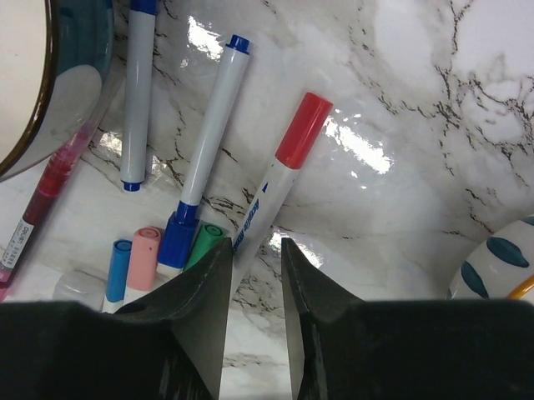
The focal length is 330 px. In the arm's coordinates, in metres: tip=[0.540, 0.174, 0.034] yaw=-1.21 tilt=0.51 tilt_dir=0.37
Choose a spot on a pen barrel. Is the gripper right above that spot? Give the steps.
Pen barrel: at (279, 179)
Going straight down, the gripper lands at: (256, 242)
Error right in the picture ≈ 0.010 m
Error up in the picture ≈ 0.030 m
Picture right, in the arm's axes = (cos(yaw), sin(yaw)) = (cos(-1.21), sin(-1.21)) = (0.353, -0.936)
Picture up, in the arm's axes = (-sin(yaw), cos(yaw)) = (0.936, 0.353)
Move = error right · picture right + error up · picture up = 0.010 · (0.353, -0.936) + 0.030 · (0.936, 0.353) = (0.032, 0.001) m
New position = tip + move = (0.540, 0.174) + (0.032, 0.001) = (0.572, 0.175) m
Length of the move = √(0.032² + 0.001²) = 0.032 m
Lined up (within 0.02 m)? 0.032 ≥ 0.02, so no
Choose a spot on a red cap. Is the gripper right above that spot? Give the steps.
Red cap: at (312, 112)
Going straight down, the gripper lands at: (256, 242)
Error right in the picture ≈ 0.024 m
Error up in the picture ≈ 0.057 m
Picture right, in the arm's axes = (cos(yaw), sin(yaw)) = (cos(-1.21), sin(-1.21)) = (0.353, -0.936)
Picture up, in the arm's axes = (-sin(yaw), cos(yaw)) = (0.936, 0.353)
Move = error right · picture right + error up · picture up = 0.024 · (0.353, -0.936) + 0.057 · (0.936, 0.353) = (0.062, -0.002) m
New position = tip + move = (0.540, 0.174) + (0.062, -0.002) = (0.602, 0.172) m
Length of the move = √(0.062² + (-0.002)²) = 0.062 m
Lined up (within 0.02 m)? 0.062 ≥ 0.02, so no
